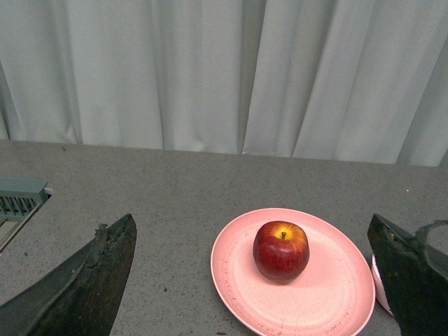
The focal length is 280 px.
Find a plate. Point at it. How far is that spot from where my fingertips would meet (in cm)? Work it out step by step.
Where the fingertips would meet: pixel (251, 222), depth: about 10.2 cm
Plate: pixel (330, 299), depth: about 37.9 cm
Ahead = object depth - fingertip depth = 37.9 - 10.2 = 27.7 cm
Right of the fingertips: about 13.6 cm
Down from the fingertips: about 15.5 cm
Straight-line distance = sqrt(ahead^2 + right^2 + down^2) = sqrt(27.7^2 + 13.6^2 + 15.5^2) = 34.5 cm
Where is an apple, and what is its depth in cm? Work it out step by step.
Location: (281, 251)
Edge pixels: (281, 220), (281, 283)
Size in pixels = 283 - 220 = 63 px
Real size: about 8.4 cm
Distance from the camera = focal length * real size / size in pixels = 280 * 8.4 / 63 = 37.3 cm
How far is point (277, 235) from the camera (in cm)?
37.8
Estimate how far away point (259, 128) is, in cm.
66.0
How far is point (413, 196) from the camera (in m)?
0.605
